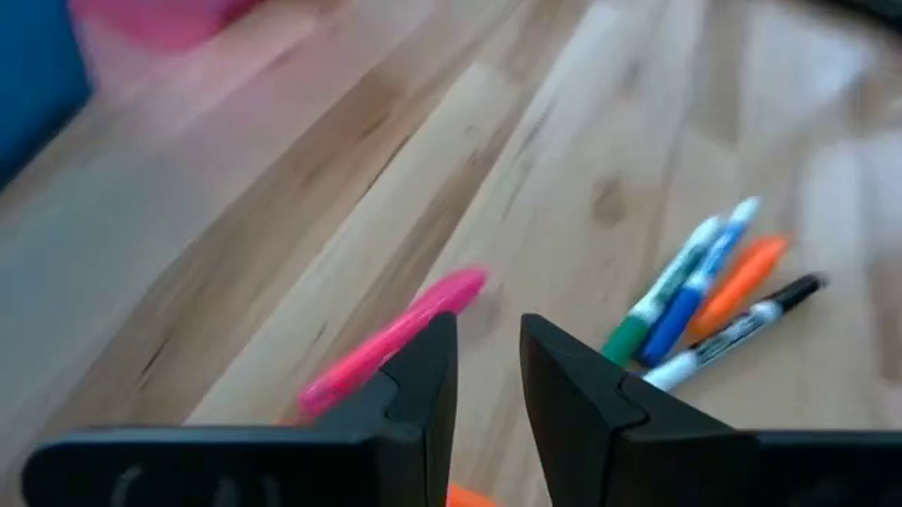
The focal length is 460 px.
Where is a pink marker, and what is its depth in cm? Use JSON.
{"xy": [448, 296], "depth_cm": 18.7}
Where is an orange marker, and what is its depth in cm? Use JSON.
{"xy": [758, 258], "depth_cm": 23.9}
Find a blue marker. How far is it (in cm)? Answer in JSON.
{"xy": [691, 296], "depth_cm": 21.3}
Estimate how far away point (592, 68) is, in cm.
30.8
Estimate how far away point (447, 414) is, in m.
0.074
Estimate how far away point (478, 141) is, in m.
0.248
